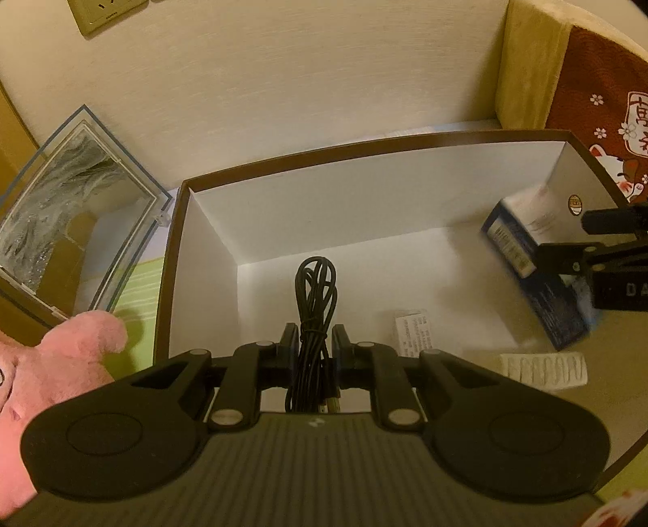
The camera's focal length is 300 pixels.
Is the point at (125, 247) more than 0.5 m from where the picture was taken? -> No.
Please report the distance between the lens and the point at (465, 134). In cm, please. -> 19.3 cm.
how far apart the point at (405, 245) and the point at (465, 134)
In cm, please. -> 12.0 cm.
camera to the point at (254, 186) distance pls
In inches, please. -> 8.3 in.
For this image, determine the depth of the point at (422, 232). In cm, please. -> 28.3 cm.
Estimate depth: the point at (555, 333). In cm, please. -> 17.0 cm.
